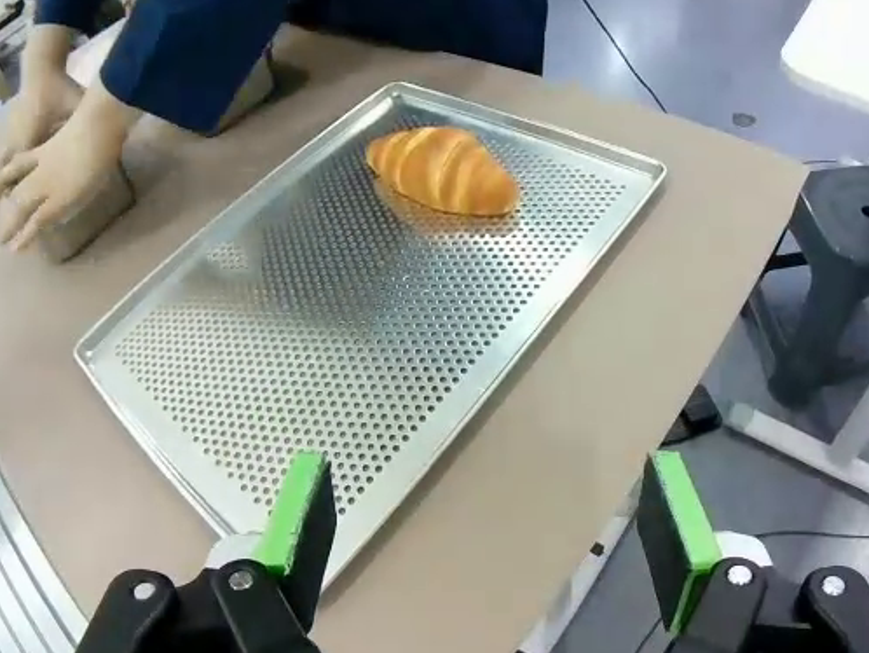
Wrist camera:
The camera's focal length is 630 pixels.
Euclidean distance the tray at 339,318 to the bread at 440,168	5 in
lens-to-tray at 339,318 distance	17 in
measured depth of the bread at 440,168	18 in
